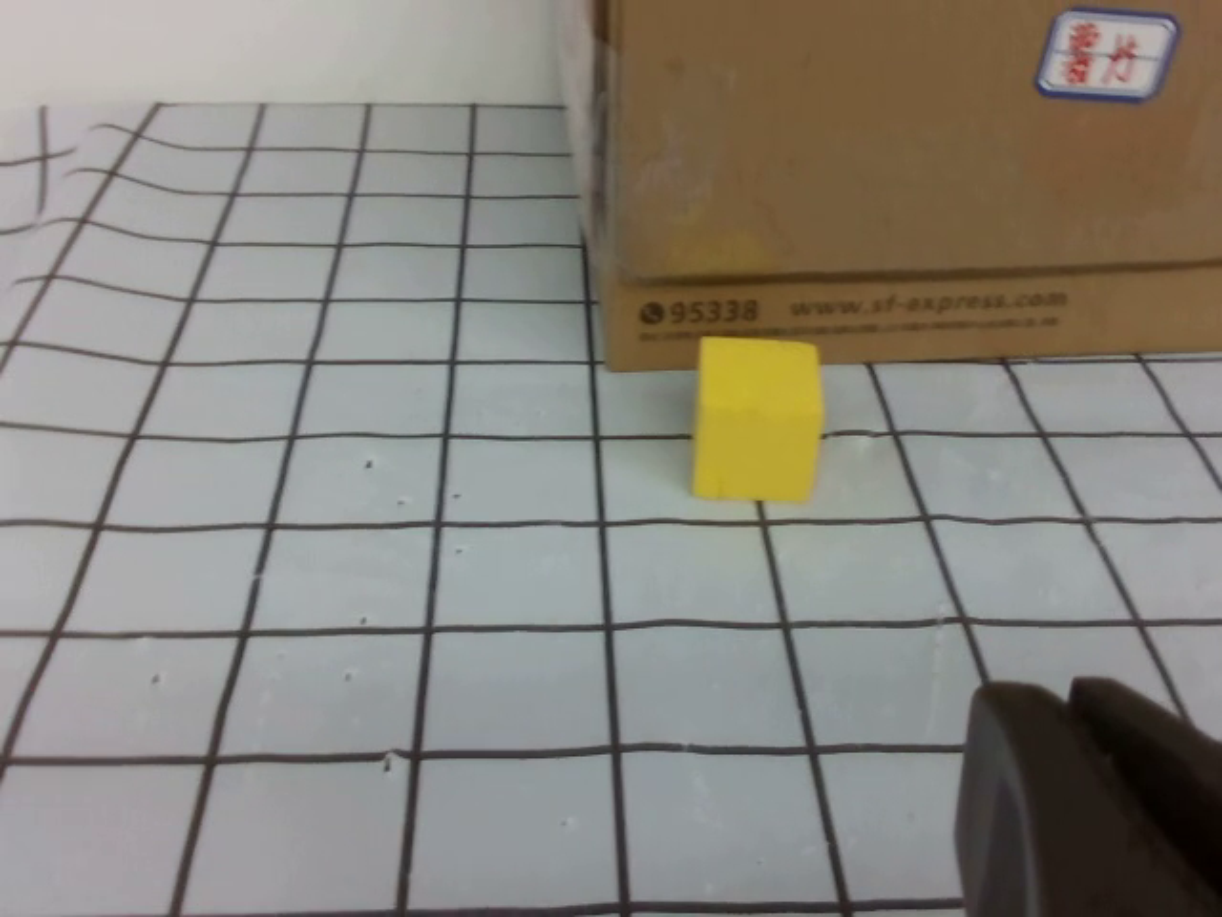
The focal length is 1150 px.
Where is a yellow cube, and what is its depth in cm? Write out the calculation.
Location: (757, 415)
Endpoints: (755, 501), (763, 339)
Size in pixels = sqrt((763 - 755)**2 + (501 - 339)**2) = 162 px
Actual size ~ 5.0 cm
Distance = focal length * actual size / size in pixels = 1150 * 5.0 / 162 = 35.5 cm
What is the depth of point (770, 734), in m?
0.291
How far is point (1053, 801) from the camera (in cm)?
8.8
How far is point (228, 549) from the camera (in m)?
0.337
